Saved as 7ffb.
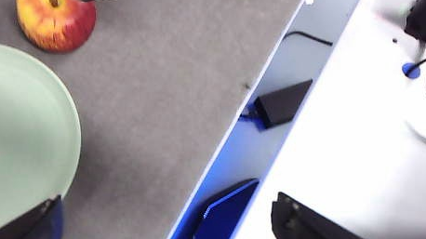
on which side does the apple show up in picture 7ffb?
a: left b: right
a
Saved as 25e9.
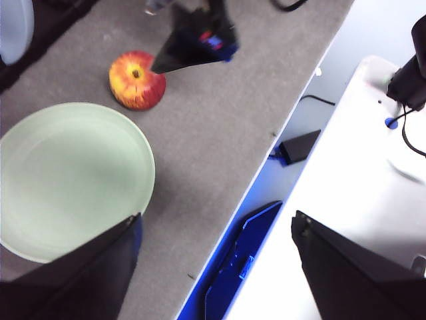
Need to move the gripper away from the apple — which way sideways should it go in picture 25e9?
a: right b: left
a
